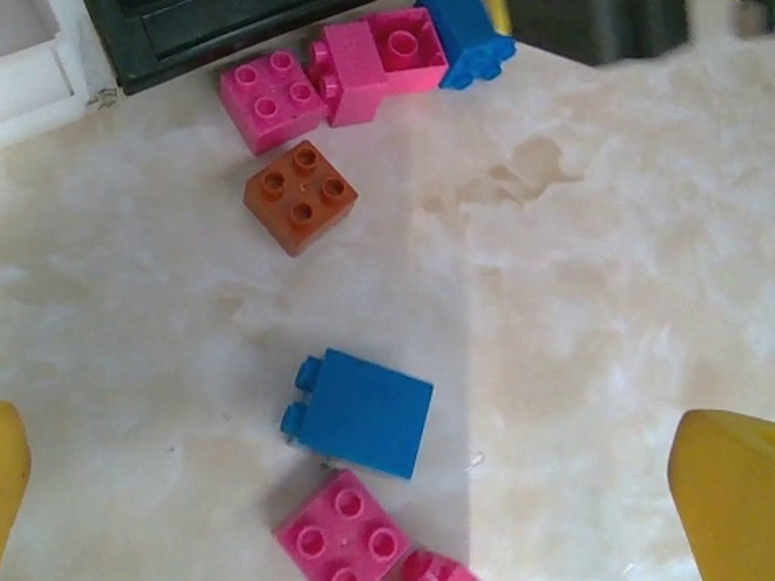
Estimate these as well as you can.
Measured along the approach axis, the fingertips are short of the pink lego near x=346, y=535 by 0.07 m.
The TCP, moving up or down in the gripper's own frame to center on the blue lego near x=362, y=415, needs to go 0.08 m down.
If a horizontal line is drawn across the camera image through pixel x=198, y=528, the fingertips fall above it.
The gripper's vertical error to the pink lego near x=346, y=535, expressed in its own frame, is 0.11 m down.
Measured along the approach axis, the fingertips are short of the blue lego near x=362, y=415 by 0.09 m.
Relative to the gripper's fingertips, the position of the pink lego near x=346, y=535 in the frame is lower.
